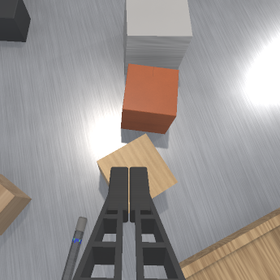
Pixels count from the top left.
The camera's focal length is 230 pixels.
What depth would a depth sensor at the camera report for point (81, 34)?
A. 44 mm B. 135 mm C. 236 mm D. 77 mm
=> C
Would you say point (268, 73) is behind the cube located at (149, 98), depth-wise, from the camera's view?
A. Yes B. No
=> A
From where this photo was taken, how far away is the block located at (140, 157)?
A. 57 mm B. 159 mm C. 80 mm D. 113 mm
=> B
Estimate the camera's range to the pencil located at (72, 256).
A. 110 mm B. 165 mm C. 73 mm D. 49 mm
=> B
